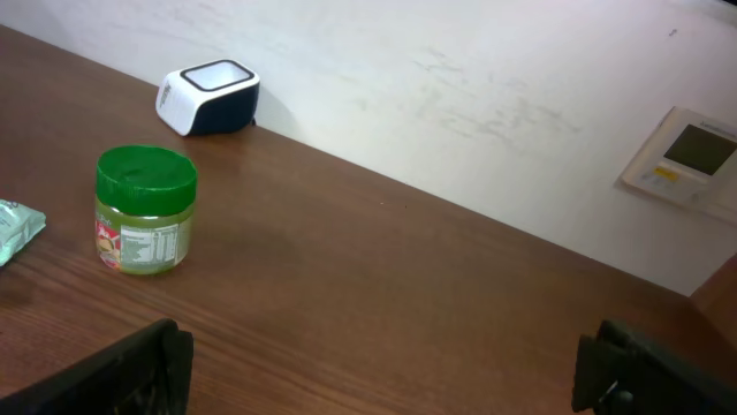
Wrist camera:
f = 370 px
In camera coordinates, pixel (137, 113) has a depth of 51.9cm.
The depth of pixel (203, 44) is 58.8cm.
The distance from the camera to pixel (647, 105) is 53.7cm.
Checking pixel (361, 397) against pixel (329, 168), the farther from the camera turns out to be pixel (329, 168).
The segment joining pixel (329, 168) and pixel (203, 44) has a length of 28.3cm.
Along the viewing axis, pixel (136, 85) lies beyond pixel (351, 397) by 32.3cm.
